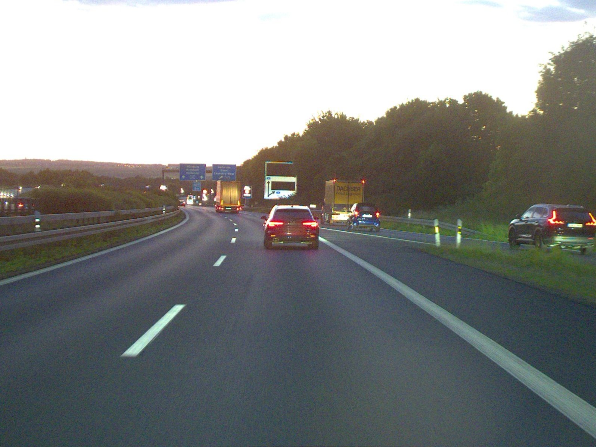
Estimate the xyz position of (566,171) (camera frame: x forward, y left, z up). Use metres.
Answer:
(65.07, -13.71, 2.61)

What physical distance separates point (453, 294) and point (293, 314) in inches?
184

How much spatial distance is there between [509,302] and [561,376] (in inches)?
316

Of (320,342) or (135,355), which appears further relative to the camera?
(320,342)

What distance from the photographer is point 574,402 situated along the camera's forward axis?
32.1ft

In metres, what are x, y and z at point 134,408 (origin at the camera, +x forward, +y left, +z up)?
(9.49, 1.22, -1.36)

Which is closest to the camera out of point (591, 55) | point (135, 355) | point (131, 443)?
point (131, 443)

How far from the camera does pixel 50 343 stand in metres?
13.6

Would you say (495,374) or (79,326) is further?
(79,326)

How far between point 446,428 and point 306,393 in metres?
1.79

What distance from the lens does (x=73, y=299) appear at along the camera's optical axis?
64.1 ft

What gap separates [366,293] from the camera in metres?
21.1

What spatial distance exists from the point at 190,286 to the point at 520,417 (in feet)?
46.8

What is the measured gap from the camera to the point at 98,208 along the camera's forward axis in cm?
4923

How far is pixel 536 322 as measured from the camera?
1615 centimetres

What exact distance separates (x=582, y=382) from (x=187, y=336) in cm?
517

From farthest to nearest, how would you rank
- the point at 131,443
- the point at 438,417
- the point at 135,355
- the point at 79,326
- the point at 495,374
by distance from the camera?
the point at 79,326, the point at 135,355, the point at 495,374, the point at 438,417, the point at 131,443

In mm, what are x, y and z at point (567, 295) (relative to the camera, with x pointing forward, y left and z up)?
(21621, -4576, -1205)

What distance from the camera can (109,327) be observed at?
15.4 m

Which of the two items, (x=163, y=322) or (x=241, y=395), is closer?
(x=241, y=395)

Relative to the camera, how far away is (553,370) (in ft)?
38.0

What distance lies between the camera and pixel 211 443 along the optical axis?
8.07 metres

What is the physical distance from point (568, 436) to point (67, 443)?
10.6 feet
